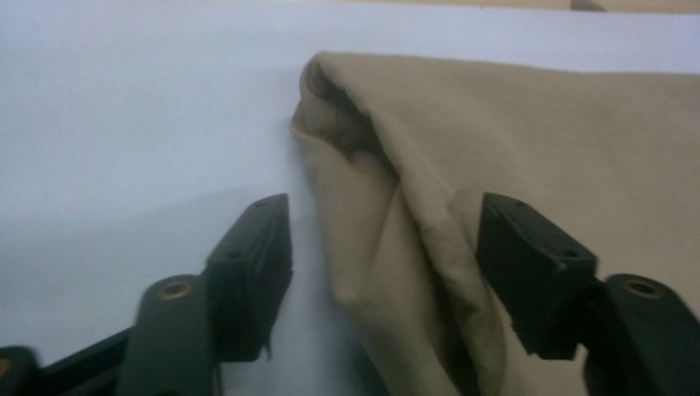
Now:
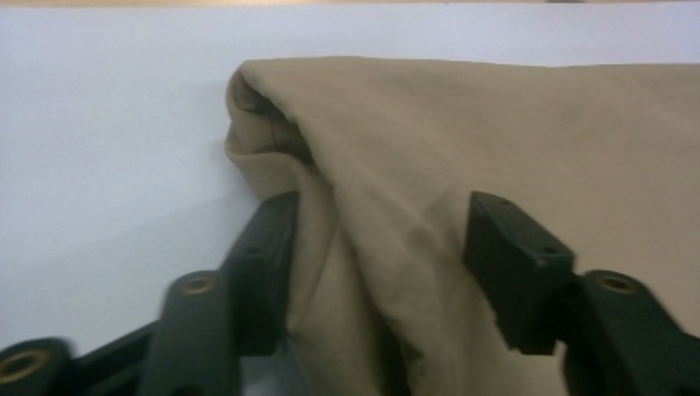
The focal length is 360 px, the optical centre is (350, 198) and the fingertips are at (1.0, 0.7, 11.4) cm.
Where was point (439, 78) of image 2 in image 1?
[487, 76]
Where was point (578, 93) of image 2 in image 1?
[607, 96]
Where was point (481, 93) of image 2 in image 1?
[523, 91]
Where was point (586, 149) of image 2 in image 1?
[613, 146]
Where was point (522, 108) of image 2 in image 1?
[558, 106]
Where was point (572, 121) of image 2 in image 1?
[601, 121]
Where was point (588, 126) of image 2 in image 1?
[615, 126]
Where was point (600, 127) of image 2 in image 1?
[625, 128]
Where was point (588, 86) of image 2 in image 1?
[616, 90]
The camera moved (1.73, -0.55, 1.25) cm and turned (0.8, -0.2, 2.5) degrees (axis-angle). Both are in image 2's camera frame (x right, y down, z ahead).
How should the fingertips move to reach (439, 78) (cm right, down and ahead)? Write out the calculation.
Match in image 1: (487, 76)
Lens distortion: small
With the camera's turn undone = (487, 76) rotated by (-0.8, 0.2, -2.5) degrees = (482, 76)
Shift in x = 482 − 439 = 43 px
Pixels from centre = 482 − 350 = 132 px
Depth = (focal length × move right − pixels from centre × move ahead) ÷ shift = (360 × 1.73 − 132 × 1.25) ÷ 43 = (622.8 − 165) ÷ 43 = 457.8 ÷ 43 = 10.6 cm
Right of the camera = (x − centre x) × depth ÷ focal length = (439 − 350) × 10.6 ÷ 360 = 2.6 cm
Down from the camera = (y − centre y) × depth ÷ focal length = (78 − 198) × 10.6 ÷ 360 = -3.5 cm
Offset = (right, down, depth) − fingertips = (2.6, -3.5, 10.6) − (1.0, 0.7, 11.4) = (1.6, -4.2, -0.8) cm
Between the fingers? no
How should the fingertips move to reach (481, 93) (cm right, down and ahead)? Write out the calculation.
Match in image 1: (523, 91)
Lens distortion: small
With the camera's turn undone = (523, 91) rotated by (-0.8, 0.2, -2.5) degrees = (519, 89)
Shift in x = 519 − 481 = 38 px
Pixels from centre = 519 − 350 = 169 px
Depth = (focal length × move right − pixels from centre × move ahead) ÷ shift = (360 × 1.73 − 169 × 1.25) ÷ 38 = (622.8 − 211.25) ÷ 38 = 411.55 ÷ 38 = 10.8 cm
Right of the camera = (x − centre x) × depth ÷ focal length = (481 − 350) × 10.8 ÷ 360 = 3.9 cm
Down from the camera = (y − centre y) × depth ÷ focal length = (93 − 198) × 10.8 ÷ 360 = -3.1 cm
Offset = (right, down, depth) − fingertips = (3.9, -3.1, 10.8) − (1.0, 0.7, 11.4) = (2.9, -3.8, -0.6) cm
Between the fingers? no
